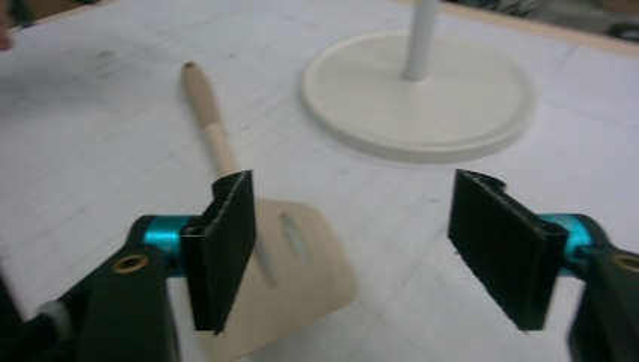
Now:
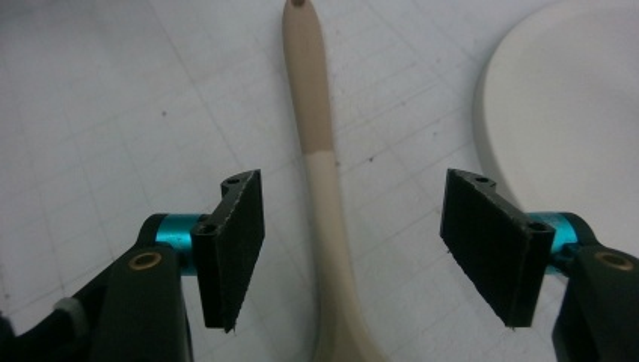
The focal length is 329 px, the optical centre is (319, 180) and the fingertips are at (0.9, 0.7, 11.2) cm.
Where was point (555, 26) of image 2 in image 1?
[333, 55]
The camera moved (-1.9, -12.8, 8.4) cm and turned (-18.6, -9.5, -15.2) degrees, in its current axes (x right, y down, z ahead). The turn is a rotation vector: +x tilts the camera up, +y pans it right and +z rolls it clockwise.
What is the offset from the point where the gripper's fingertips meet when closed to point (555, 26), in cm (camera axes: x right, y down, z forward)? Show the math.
Match in image 1: (333, 55)
Lens distortion: small
With the camera's turn undone = (333, 55) rotated by (18.6, 9.5, 15.2) degrees = (455, -77)
Shift in y = -77 - 26 = -103 px
Pixels from centre = -77 - 180 = -257 px
Depth = (focal length · move down - pixels from centre · move ahead) / shift = (329 · (-12.8) - (-257) · 8.4) / (-103) = (-4211.2 - (-2158.8)) / (-103) = -2052.4 / (-103) = 19.9 cm
Right of the camera ≈ 14.5 cm
Down from the camera ≈ -9.4 cm
Offset = (right, down, depth) - fingertips = (14.5, -9.4, 19.9) - (0.9, 0.7, 11.2) = (13.6, -10.1, 8.7) cm
Between the fingers? no
